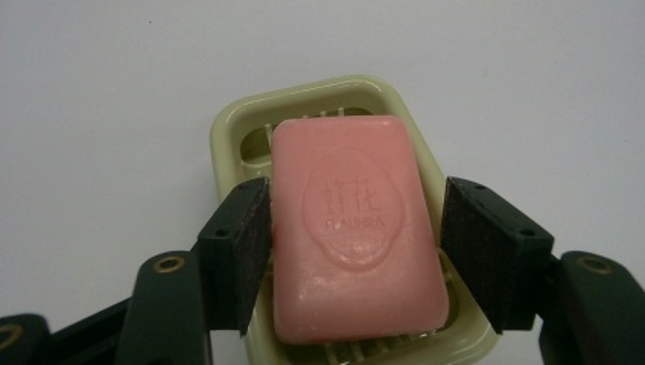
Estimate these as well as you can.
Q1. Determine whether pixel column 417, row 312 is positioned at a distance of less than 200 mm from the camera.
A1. yep

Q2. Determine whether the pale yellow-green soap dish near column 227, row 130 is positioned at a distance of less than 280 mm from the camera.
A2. yep

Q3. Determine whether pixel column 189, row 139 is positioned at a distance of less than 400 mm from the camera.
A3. yep

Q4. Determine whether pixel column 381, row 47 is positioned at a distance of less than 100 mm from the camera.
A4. nope

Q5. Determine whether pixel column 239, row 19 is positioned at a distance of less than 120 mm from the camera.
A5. nope

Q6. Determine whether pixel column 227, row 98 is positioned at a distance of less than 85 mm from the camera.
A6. nope

